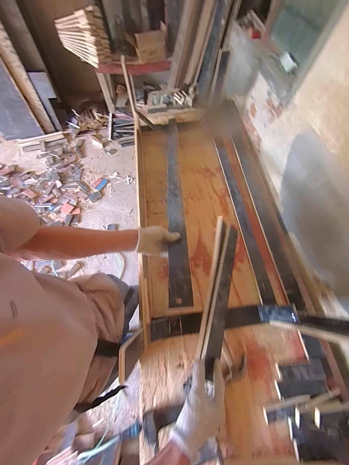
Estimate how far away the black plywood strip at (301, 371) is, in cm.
61.8
